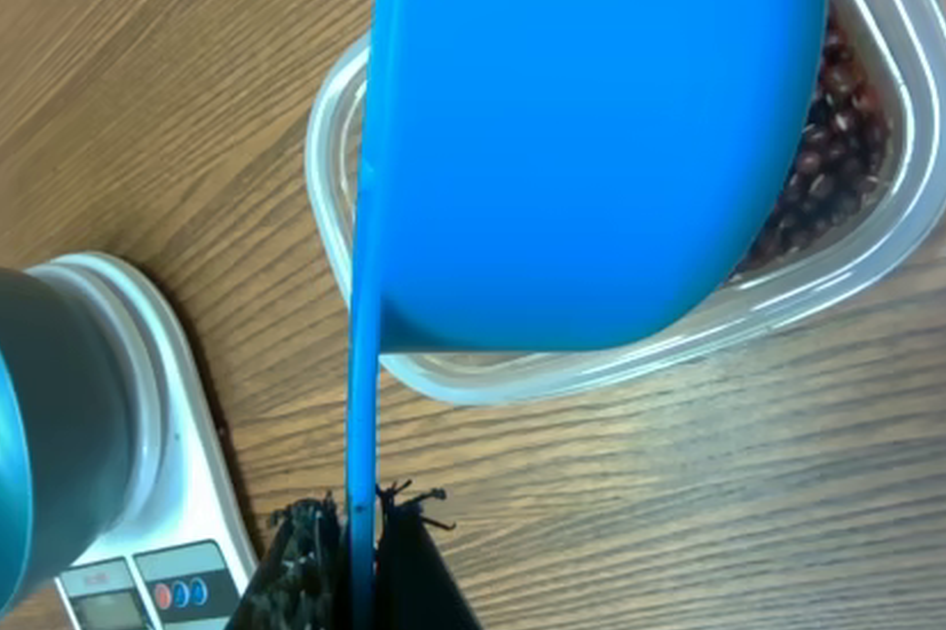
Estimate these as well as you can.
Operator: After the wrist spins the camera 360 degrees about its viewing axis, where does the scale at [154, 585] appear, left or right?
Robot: Left.
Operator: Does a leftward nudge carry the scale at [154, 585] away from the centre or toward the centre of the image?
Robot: Away from the centre.
